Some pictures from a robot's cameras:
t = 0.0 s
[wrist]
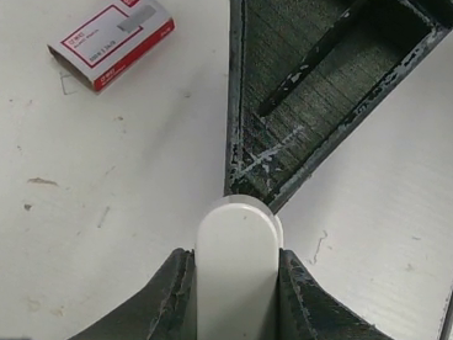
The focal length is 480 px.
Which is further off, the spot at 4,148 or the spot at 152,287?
Of the spot at 4,148 and the spot at 152,287, the more distant from the viewpoint is the spot at 4,148.

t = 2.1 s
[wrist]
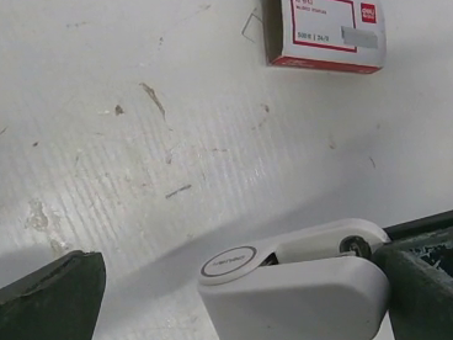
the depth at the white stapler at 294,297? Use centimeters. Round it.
The white stapler at 294,297 has a depth from the camera of 14cm.

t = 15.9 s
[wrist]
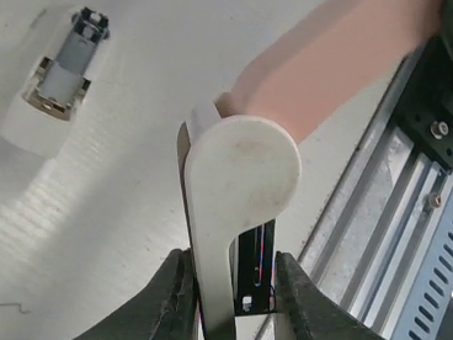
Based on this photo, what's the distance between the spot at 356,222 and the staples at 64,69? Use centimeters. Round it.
The actual distance between the spot at 356,222 and the staples at 64,69 is close to 20cm.

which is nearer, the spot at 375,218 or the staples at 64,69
Between the spot at 375,218 and the staples at 64,69, the lens is nearest to the staples at 64,69.

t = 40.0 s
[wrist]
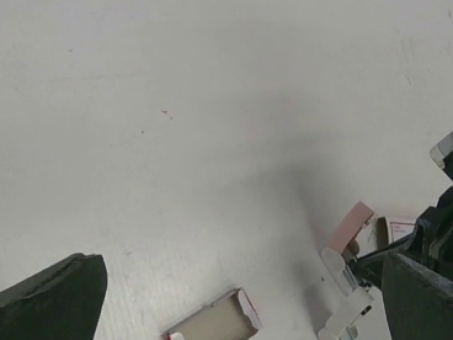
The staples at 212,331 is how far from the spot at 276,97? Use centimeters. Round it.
Between the spot at 276,97 and the staples at 212,331, the distance is 23cm.

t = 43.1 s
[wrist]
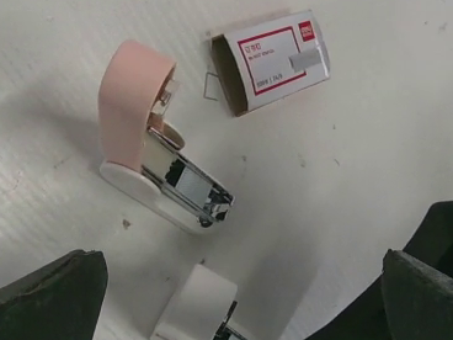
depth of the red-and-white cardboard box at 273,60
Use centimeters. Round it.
The distance between the lens and the red-and-white cardboard box at 273,60 is 25cm.

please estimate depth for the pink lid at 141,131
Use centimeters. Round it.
In camera coordinates, the pink lid at 141,131 has a depth of 15cm.

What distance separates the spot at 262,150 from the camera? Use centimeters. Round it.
The camera sees the spot at 262,150 at a depth of 26cm.

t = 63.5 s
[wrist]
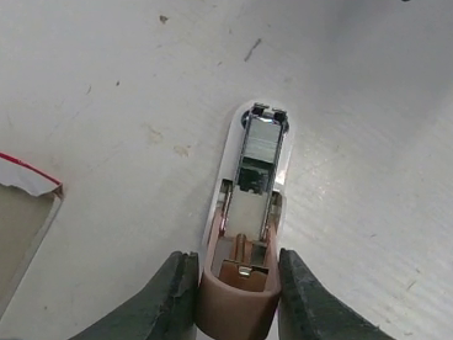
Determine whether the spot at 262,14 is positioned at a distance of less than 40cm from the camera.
yes

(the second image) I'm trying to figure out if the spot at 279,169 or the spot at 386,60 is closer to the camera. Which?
Looking at the spot at 279,169 and the spot at 386,60, the camera sits closer to the spot at 279,169.

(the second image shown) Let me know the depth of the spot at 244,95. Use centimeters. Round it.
The depth of the spot at 244,95 is 23cm.

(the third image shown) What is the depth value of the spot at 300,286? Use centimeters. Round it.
Relative to the camera, the spot at 300,286 sits at a depth of 11cm.

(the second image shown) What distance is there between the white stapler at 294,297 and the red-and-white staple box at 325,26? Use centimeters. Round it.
Straight-line distance, the white stapler at 294,297 to the red-and-white staple box at 325,26: 15cm.

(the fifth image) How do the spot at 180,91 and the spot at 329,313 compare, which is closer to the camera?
Of the spot at 180,91 and the spot at 329,313, the lower depth value goes to the spot at 180,91.

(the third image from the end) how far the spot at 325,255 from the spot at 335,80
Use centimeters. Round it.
The direct distance between the spot at 325,255 and the spot at 335,80 works out to 19cm.

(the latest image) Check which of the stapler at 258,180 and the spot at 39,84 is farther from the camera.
Between the spot at 39,84 and the stapler at 258,180, the one that lies farther from the camera is the spot at 39,84.

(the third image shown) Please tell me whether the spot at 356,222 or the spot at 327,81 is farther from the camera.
For the spot at 356,222 versus the spot at 327,81, the deeper object is the spot at 356,222.

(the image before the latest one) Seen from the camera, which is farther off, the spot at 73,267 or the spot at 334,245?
For the spot at 73,267 versus the spot at 334,245, the deeper object is the spot at 334,245.

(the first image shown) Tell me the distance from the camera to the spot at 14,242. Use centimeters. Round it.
The distance from the camera to the spot at 14,242 is 26cm.

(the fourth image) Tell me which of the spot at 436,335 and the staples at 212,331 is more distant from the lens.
In terms of distance to the camera, between the spot at 436,335 and the staples at 212,331 the larger belongs to the staples at 212,331.

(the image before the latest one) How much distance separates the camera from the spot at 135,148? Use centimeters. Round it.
The z-distance from the camera to the spot at 135,148 is 16cm.

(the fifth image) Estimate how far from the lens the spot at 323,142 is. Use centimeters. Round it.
Looking through the camera, the spot at 323,142 is about 28cm away.

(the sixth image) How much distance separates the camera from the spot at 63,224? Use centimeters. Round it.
Along the camera's viewing axis, the spot at 63,224 is 19cm out.

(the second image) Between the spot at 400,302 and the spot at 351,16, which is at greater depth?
Checking the spot at 400,302 against the spot at 351,16, the farther from the camera turns out to be the spot at 351,16.

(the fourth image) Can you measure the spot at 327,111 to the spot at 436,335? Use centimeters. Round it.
distance from the spot at 327,111 to the spot at 436,335 is roughly 41cm

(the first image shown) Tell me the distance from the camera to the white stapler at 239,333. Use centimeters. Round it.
The distance between the lens and the white stapler at 239,333 is 12cm.

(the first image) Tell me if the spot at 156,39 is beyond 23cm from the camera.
yes

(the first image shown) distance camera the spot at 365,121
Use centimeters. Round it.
As far as I can tell, the spot at 365,121 is 30cm from the camera.

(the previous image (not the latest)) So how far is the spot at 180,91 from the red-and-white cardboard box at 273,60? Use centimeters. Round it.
A straight line from the spot at 180,91 to the red-and-white cardboard box at 273,60 would be 5cm long.

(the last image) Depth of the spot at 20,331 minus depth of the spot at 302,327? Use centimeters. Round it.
The depth gap between the spot at 302,327 and the farther spot at 20,331 is 10cm.

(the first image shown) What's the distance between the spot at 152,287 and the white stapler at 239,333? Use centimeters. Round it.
A string stretched from the spot at 152,287 to the white stapler at 239,333 would measure 3cm.

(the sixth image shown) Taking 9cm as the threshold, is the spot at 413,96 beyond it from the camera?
yes

